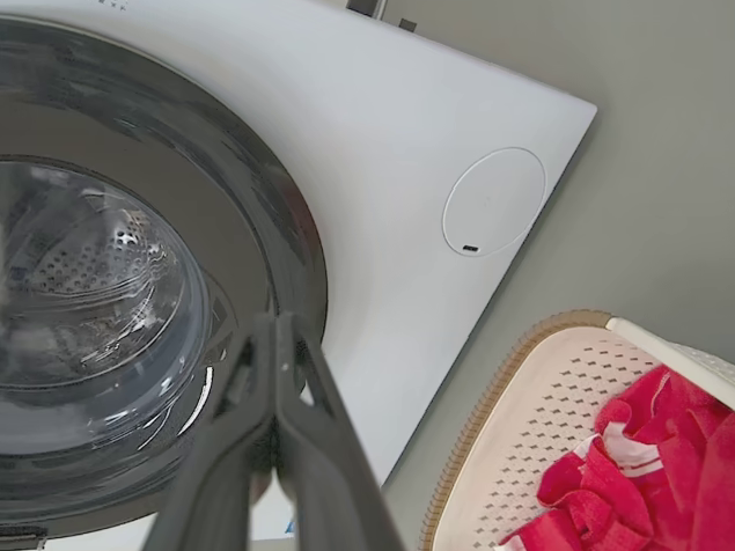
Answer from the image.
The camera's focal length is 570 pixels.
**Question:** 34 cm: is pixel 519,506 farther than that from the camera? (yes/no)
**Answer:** yes

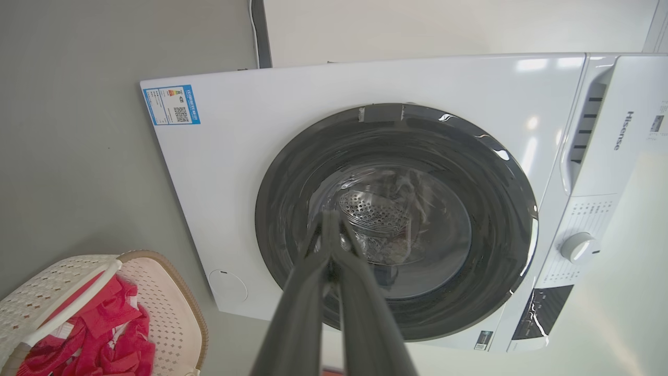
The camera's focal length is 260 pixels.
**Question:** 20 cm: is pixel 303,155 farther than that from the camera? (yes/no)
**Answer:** yes

